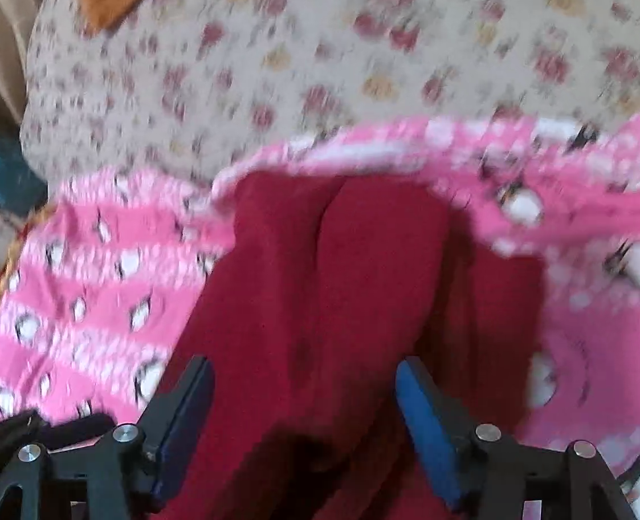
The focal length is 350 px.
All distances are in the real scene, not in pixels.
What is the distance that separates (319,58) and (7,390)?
64.3 cm

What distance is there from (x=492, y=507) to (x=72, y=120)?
72.5cm

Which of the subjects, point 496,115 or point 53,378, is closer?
point 496,115

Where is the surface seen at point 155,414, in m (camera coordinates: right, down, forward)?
(-0.043, 0.041, 0.079)

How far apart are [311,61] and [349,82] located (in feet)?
0.136

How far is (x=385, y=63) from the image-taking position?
246 millimetres

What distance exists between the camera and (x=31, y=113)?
1.803ft

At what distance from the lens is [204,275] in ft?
1.174

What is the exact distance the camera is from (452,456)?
6.9 centimetres

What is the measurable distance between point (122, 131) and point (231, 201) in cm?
29.4

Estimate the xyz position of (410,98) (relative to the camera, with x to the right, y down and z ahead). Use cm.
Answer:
(7.2, -12.6, 24.9)

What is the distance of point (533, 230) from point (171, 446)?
23.8 centimetres

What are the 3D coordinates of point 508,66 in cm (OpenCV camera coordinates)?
(14.0, -14.2, 20.3)

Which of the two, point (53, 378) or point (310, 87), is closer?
point (310, 87)

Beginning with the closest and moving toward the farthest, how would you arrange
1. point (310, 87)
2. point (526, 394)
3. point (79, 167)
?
point (526, 394), point (310, 87), point (79, 167)

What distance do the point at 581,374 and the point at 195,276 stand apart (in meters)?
0.356

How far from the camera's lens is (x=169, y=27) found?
0.996ft

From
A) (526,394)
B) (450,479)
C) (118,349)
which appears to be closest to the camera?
(450,479)

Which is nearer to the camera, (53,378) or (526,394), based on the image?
(526,394)

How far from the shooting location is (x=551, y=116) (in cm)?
19.9

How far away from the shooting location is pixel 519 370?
0.504 ft

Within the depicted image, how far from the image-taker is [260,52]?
287 millimetres

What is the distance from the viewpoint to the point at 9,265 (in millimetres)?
490
